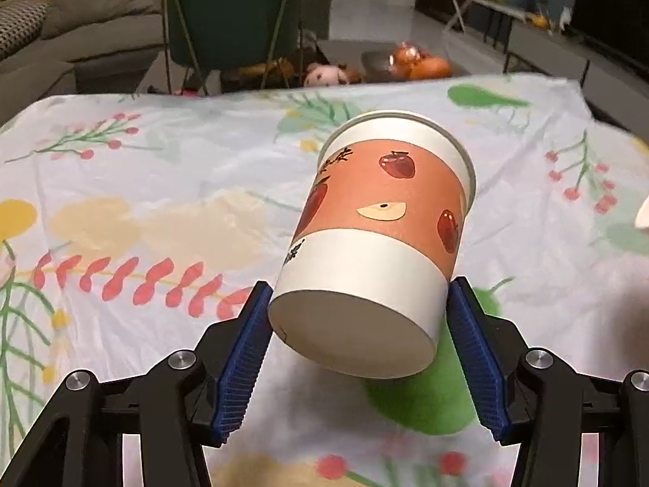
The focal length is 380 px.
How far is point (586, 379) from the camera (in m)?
0.067
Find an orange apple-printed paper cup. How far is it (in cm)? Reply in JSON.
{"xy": [385, 229], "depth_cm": 10.3}
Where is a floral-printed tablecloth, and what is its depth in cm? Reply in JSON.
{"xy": [121, 198], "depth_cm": 19.6}
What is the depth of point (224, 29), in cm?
36.8
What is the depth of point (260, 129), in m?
0.284
